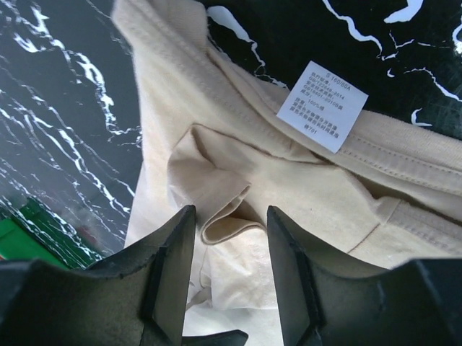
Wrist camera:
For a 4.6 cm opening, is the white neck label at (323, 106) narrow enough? yes
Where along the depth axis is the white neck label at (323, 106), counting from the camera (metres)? 0.122
